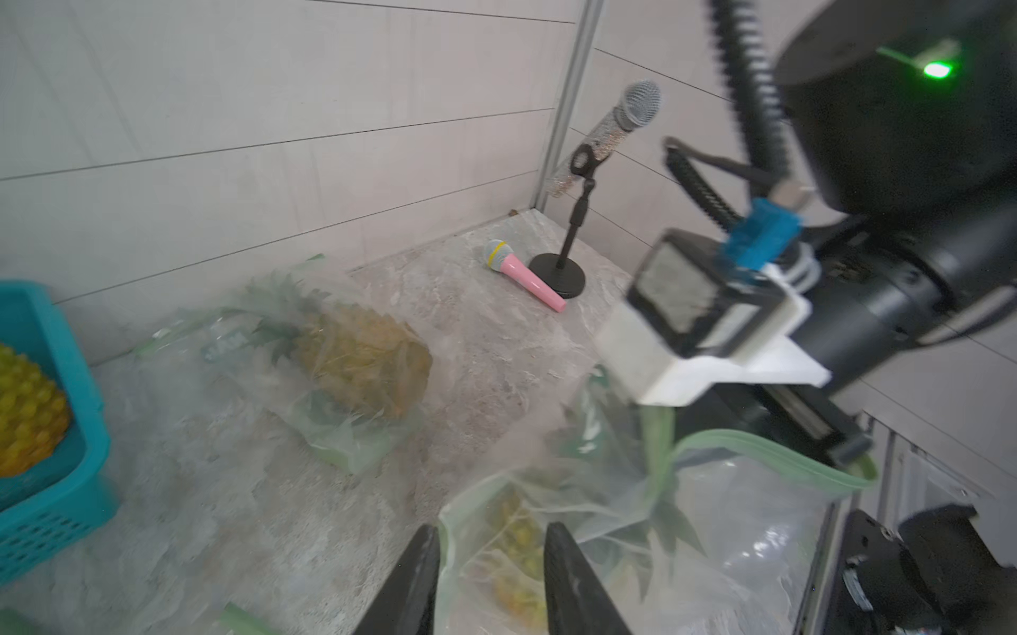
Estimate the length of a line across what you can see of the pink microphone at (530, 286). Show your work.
True size ≈ 16.5 cm
Edges: (487, 245), (555, 311)
Apparent size = sqrt((555 - 487)^2 + (311 - 245)^2) = 95 px
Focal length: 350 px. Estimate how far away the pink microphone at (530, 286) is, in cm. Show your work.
Depth = focal length * true size / apparent size = 350 * 16.5 / 95 = 60.8 cm
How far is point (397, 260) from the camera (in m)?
0.626
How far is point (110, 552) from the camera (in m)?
0.302
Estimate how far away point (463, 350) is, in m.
0.522
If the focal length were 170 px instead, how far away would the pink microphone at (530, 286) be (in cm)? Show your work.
Depth = focal length * true size / apparent size = 170 * 16.5 / 95 = 29.5 cm
